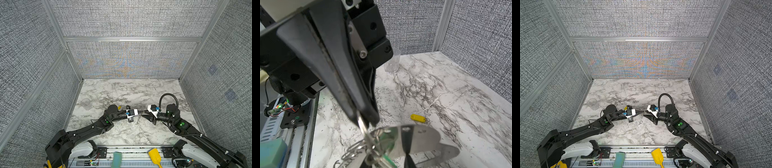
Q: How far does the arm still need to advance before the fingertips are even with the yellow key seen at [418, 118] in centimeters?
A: 26.1 cm.
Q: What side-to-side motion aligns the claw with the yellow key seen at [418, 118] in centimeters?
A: Right 10.0 cm.
